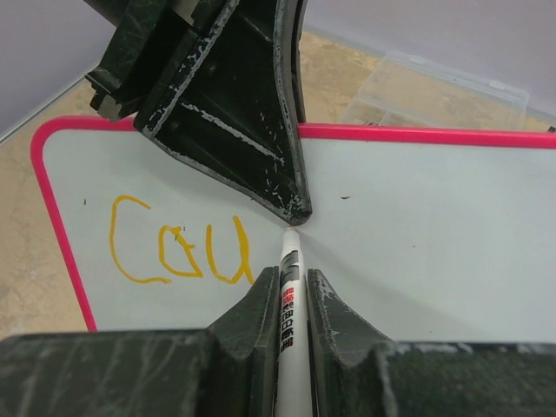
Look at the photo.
What's the camera depth reading for the whiteboard @ (491, 235)?
0.179 metres
Could you estimate how far pixel (180, 216) is from the camera?
0.206 metres
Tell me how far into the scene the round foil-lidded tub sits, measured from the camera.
I'd need a view that shows the round foil-lidded tub, and this one doesn't.
